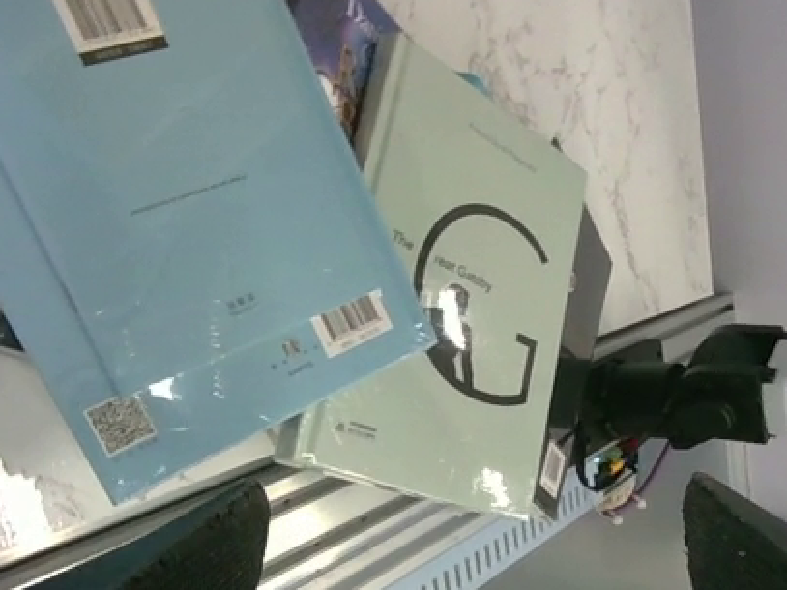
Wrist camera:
Tap the dark blue book located at (341,16) on its side nearest the teal book located at (478,200). Does it scoot left or right as the camera sees it? -> Left.
If something is placed just left of the dark blue book located at (341,16) in the picture, is it on the side of the dark blue book located at (341,16) that faces the teal book located at (478,200)? -> No.
Taking the top-left corner as the origin, which would have the maximum y pixel coordinate, the dark blue book located at (341,16) or the teal book located at (478,200)? -> The teal book.
